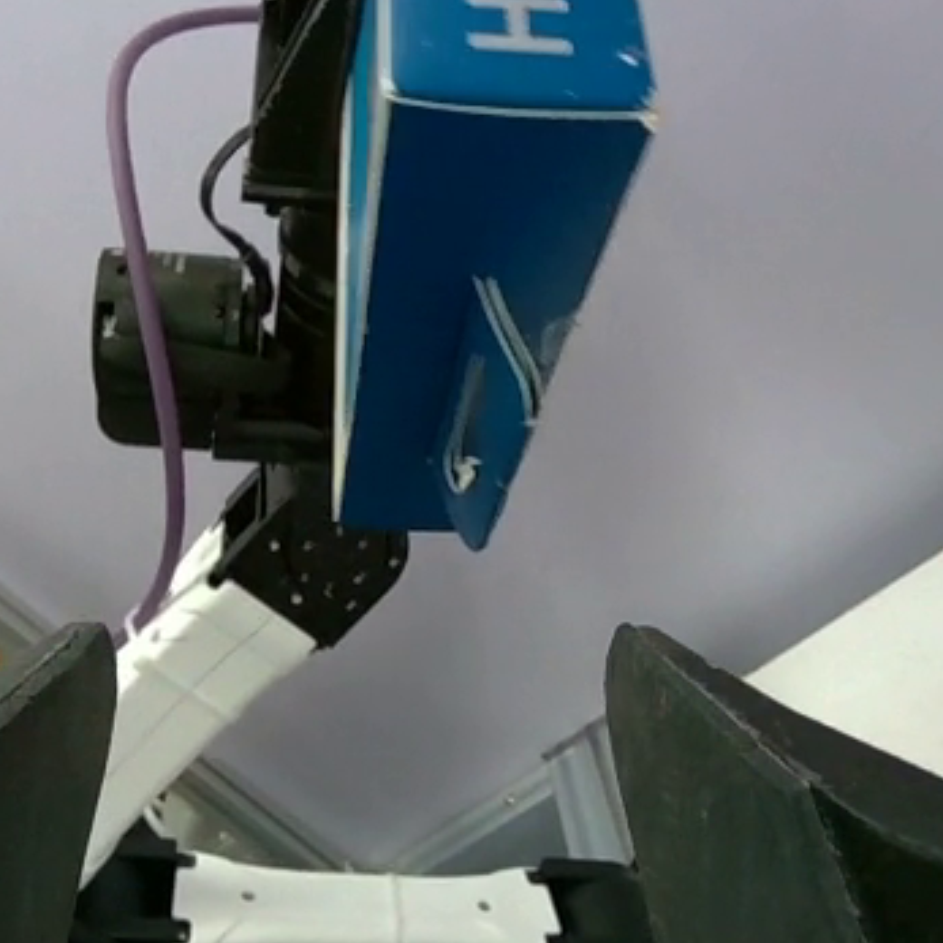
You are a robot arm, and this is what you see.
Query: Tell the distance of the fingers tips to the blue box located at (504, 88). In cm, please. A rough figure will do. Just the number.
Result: 7
